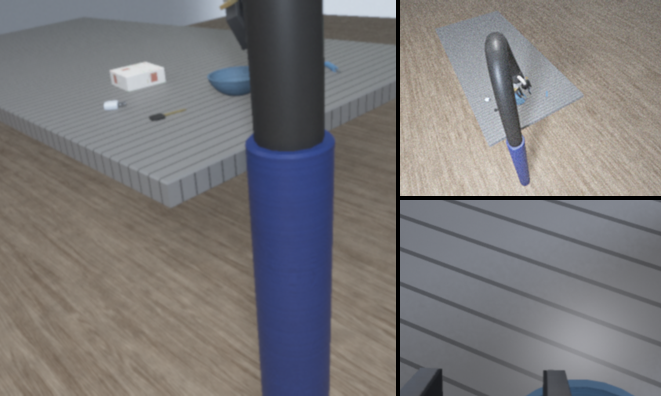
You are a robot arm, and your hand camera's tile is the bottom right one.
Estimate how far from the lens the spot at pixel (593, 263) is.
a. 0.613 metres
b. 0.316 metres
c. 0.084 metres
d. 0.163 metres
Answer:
d. 0.163 metres
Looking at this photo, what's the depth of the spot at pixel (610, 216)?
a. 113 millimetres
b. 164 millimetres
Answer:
b. 164 millimetres
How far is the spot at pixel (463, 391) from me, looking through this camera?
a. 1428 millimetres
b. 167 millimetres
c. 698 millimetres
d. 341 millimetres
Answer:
b. 167 millimetres
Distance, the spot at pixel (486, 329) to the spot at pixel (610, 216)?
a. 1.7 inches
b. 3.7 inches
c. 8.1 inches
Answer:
b. 3.7 inches
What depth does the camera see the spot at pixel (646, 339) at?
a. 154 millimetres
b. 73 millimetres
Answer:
a. 154 millimetres
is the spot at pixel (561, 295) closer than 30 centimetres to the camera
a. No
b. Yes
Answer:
b. Yes
